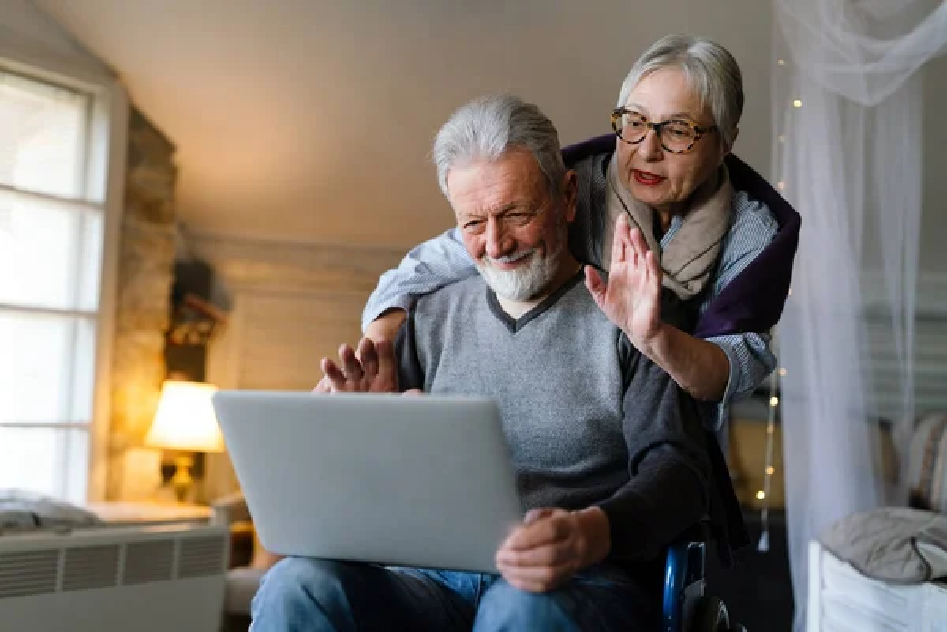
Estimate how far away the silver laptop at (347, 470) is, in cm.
126.9
